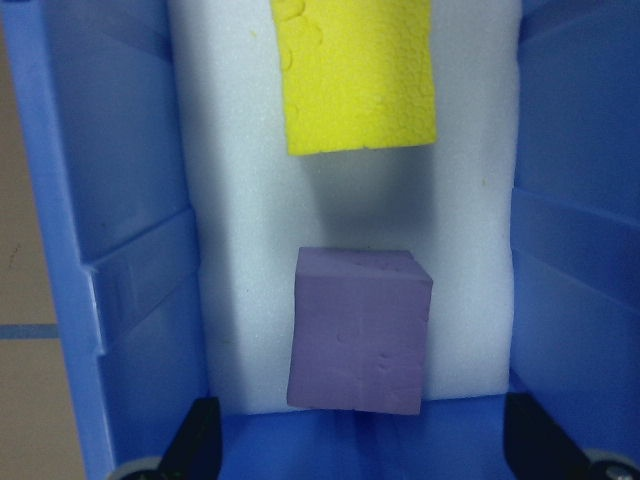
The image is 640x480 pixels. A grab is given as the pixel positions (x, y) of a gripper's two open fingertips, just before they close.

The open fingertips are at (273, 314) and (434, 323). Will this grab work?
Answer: Yes

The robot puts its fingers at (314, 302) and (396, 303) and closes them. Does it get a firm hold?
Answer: No

